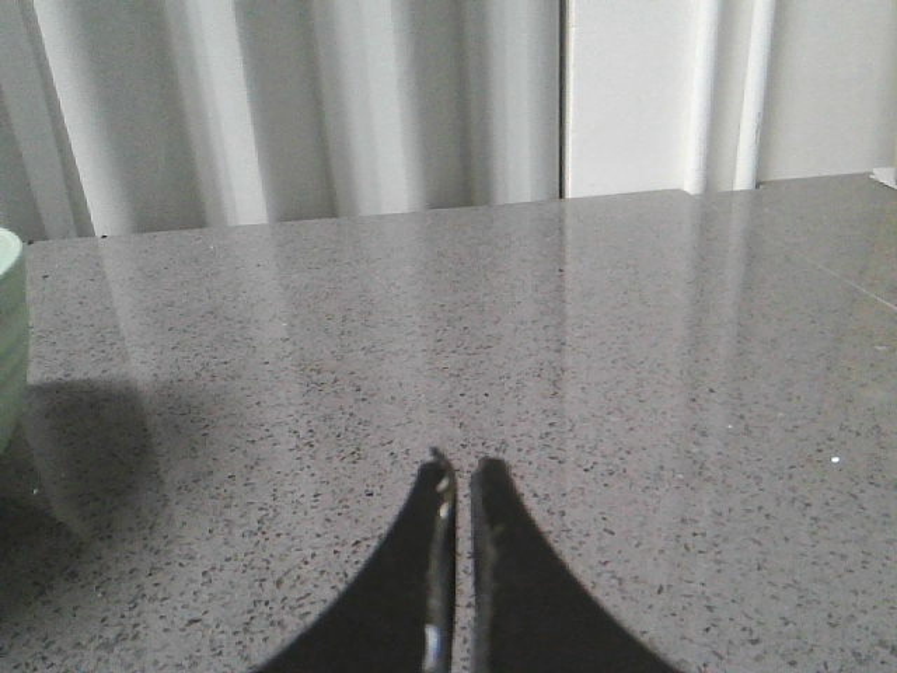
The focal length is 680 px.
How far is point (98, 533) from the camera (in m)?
0.26
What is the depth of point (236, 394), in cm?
34.5
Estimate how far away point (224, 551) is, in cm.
24.1
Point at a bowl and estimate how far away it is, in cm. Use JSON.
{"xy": [9, 337], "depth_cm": 23.8}
